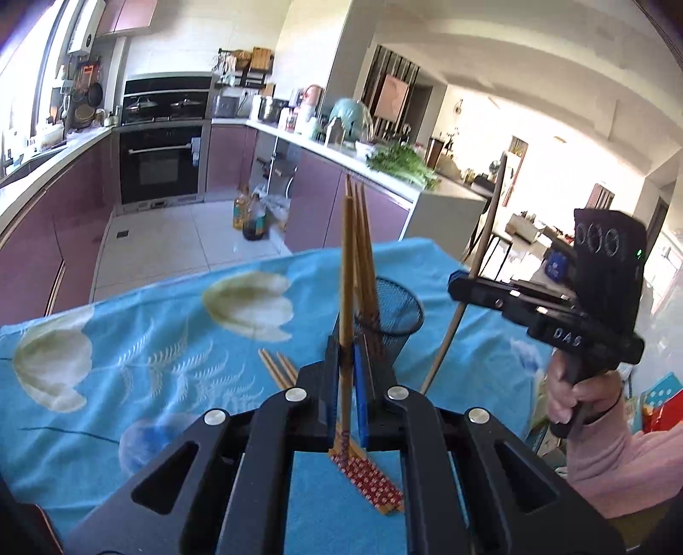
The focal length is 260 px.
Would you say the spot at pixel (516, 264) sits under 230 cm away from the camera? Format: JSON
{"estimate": false}

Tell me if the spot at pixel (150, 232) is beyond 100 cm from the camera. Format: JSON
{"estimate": true}

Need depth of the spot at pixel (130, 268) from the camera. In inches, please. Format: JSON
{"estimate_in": 50.1}

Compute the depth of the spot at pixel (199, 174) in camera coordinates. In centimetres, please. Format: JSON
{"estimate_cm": 200.5}

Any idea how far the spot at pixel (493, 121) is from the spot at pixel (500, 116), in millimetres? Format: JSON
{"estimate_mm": 251}

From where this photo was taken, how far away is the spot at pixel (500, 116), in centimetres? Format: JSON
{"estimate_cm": 432.9}

